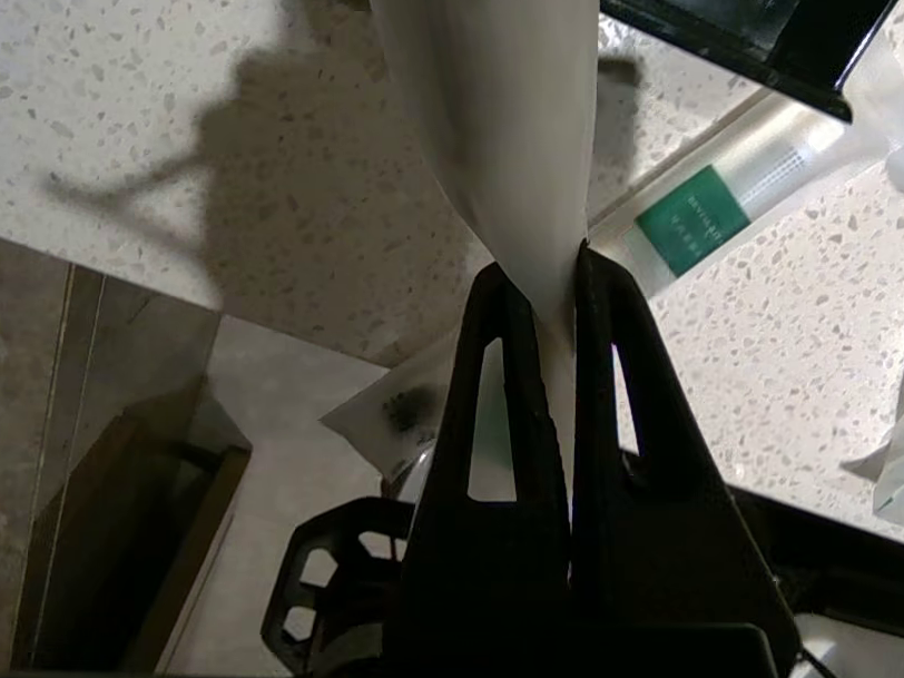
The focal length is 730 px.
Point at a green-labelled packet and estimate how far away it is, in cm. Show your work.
Pixel: (725, 205)
Opposite edges: (655, 248), (730, 193)
Size in pixels = sqrt((730 - 655)**2 + (248 - 193)**2) = 93 px
Physical size ~ 2.8 cm
Depth = focal length * physical size / size in pixels = 730 * 2.8 / 93 = 22.0 cm
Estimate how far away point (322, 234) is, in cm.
24.0
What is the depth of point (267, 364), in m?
1.29
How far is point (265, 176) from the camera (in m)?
0.23
